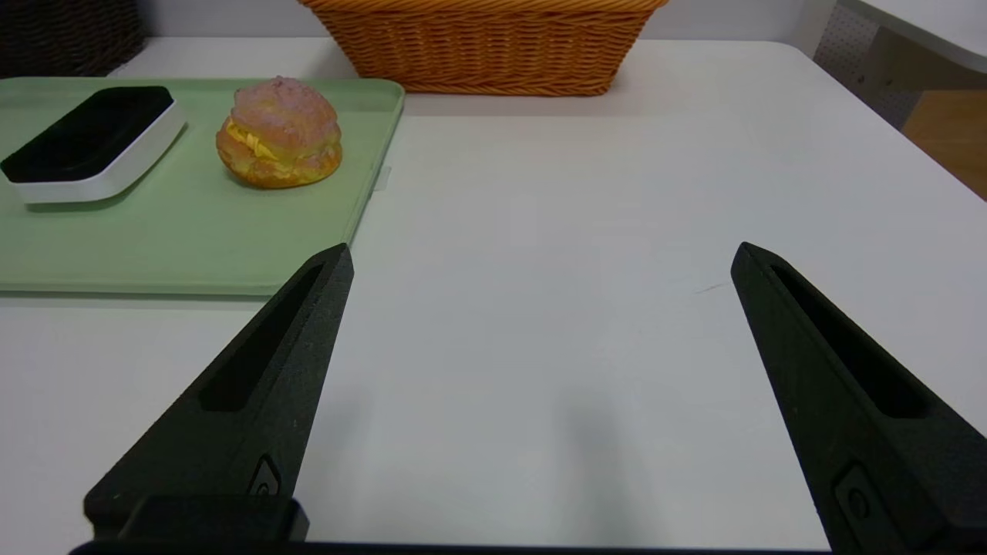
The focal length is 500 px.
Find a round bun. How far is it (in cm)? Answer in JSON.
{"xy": [279, 147], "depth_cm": 31.6}
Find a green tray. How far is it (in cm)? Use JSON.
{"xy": [193, 233], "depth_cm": 30.1}
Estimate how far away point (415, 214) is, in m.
0.317
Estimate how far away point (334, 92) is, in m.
0.445
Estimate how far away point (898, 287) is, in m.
0.270
